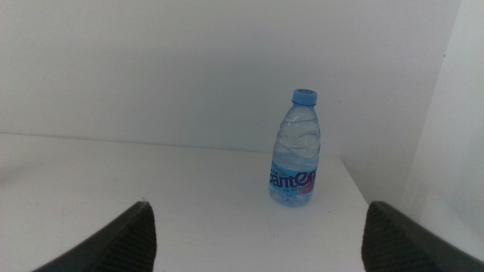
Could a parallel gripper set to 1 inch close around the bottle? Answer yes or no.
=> no
